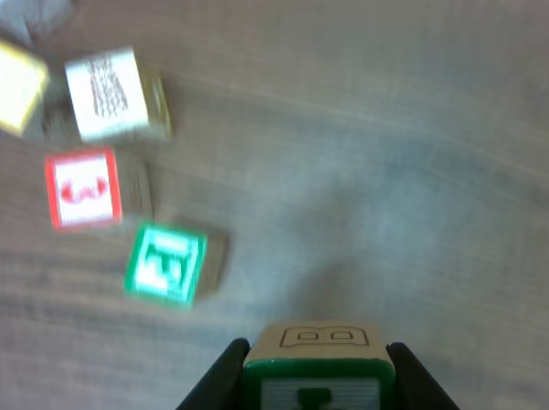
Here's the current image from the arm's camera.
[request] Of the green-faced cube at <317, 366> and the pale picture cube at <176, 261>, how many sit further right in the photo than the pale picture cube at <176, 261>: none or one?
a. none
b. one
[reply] b
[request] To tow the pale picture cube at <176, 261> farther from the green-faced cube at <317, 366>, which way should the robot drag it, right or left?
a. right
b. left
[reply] b
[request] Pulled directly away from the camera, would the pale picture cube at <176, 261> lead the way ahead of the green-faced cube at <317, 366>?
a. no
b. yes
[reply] b
